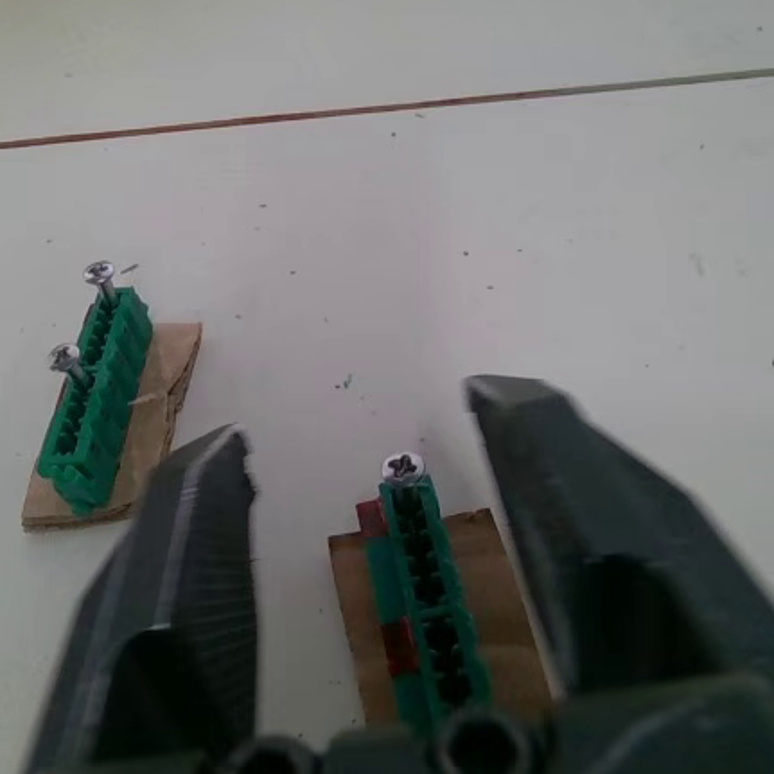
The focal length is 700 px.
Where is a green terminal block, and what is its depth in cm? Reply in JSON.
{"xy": [83, 442], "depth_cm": 12.5}
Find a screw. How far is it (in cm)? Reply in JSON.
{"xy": [99, 275], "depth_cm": 13.9}
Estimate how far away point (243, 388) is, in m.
0.143
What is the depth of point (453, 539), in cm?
10.8
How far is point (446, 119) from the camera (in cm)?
17.6
